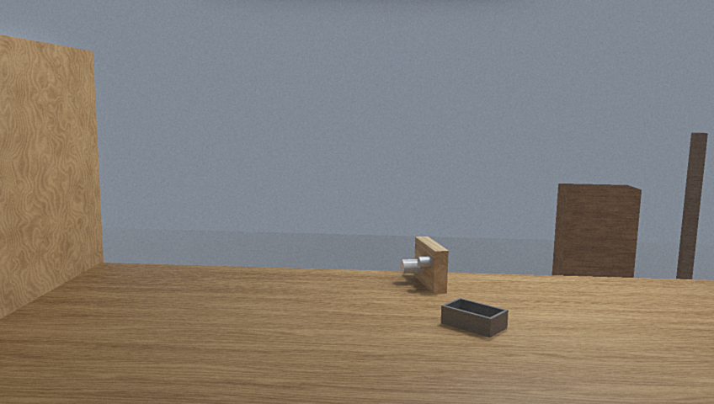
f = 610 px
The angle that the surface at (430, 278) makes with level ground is 90°.
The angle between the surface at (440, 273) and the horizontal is 90°.
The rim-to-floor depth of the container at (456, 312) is 2.3 centimeters.
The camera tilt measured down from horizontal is 9°.
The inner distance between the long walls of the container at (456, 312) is 4.2 centimeters.
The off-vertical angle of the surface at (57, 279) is 1°.
